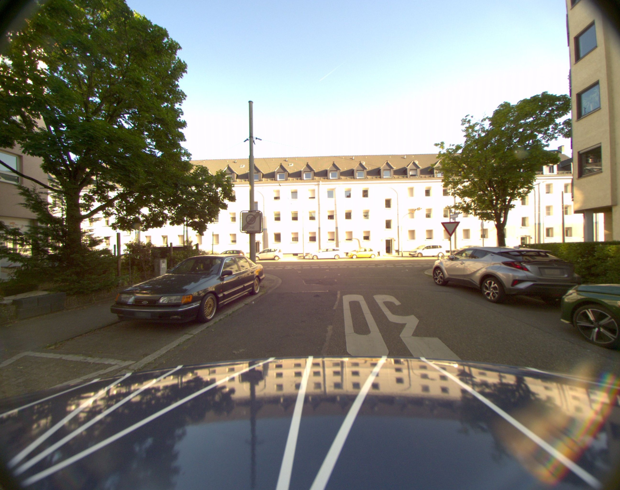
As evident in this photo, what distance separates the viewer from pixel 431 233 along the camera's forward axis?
31.4 meters

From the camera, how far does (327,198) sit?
103 ft

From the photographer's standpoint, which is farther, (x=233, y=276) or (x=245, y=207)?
(x=245, y=207)

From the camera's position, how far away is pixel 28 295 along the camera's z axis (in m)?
5.39

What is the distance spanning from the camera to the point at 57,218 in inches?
203

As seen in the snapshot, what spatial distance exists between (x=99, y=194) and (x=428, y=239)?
34.3 m

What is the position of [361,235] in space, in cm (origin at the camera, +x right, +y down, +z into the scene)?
(714, -165, 3117)

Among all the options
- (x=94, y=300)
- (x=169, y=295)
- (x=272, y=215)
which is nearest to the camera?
(x=169, y=295)

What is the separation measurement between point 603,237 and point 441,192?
70.0 ft

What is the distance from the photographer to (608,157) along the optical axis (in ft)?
29.6

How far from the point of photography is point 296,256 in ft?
103

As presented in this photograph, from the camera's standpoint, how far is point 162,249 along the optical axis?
1140 centimetres

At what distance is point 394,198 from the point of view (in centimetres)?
3113

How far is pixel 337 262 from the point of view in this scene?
22572 millimetres

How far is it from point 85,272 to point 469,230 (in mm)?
38529

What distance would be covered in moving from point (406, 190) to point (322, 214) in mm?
12448

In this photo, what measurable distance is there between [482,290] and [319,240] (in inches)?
999

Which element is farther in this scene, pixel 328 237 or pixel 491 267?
pixel 328 237

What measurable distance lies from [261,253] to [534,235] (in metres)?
38.3

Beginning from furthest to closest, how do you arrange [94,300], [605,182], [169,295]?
1. [605,182]
2. [94,300]
3. [169,295]

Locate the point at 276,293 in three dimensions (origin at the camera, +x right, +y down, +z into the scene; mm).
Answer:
(-1302, 1728, 8227)

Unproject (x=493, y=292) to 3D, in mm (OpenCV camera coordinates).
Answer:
(4867, 1195, 5803)

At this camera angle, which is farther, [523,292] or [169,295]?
[523,292]
